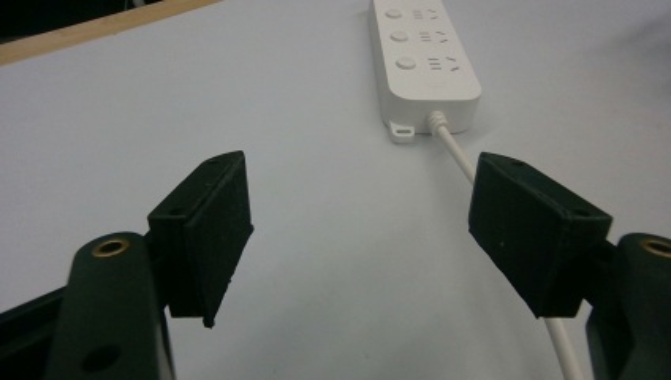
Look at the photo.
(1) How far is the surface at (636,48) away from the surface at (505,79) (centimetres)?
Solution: 15.4cm.
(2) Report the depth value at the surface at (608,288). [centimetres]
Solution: 7.0cm.
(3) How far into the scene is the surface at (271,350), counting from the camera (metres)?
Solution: 0.168m.
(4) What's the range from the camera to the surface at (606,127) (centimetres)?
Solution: 26.6cm.
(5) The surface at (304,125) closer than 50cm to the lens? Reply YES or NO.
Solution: YES.
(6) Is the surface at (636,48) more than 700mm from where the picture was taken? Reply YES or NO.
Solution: NO.
